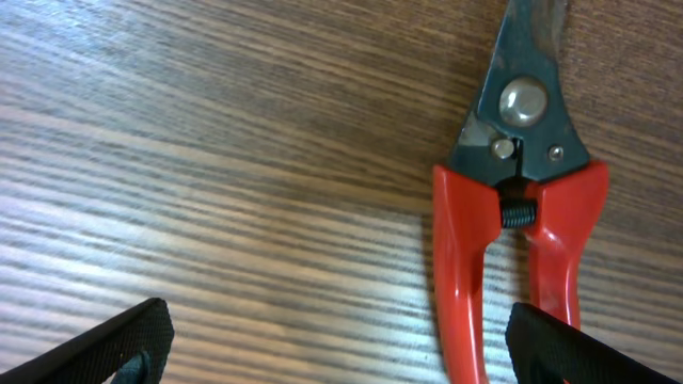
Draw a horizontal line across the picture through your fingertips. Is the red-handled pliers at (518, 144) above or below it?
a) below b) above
b
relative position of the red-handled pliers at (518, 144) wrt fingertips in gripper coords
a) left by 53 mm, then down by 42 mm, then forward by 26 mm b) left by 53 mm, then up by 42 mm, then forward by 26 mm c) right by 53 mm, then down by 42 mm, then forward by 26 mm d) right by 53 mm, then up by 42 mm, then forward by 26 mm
d
